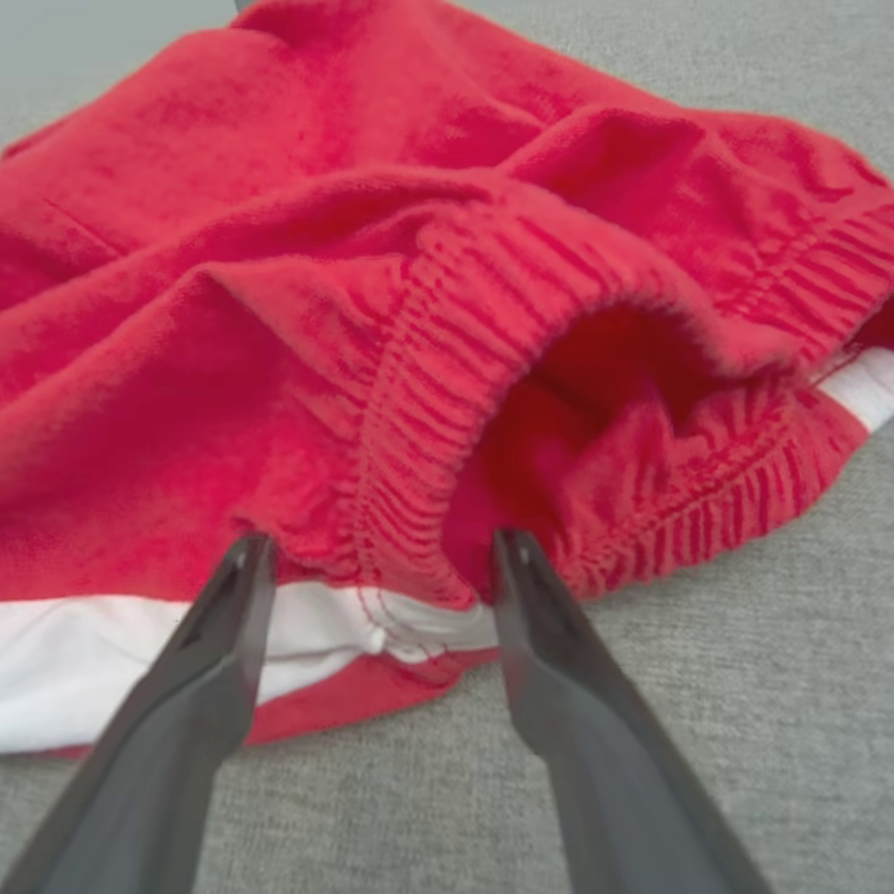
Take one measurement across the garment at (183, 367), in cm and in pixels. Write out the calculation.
True span ≈ 12.9 cm
Endpoints: (61, 120), (356, 719)
Span in the image = √((356 − 61)² + (719 − 120)²) = 668 px
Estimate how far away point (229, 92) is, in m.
0.14
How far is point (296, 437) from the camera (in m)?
0.12
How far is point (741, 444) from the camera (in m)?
0.11
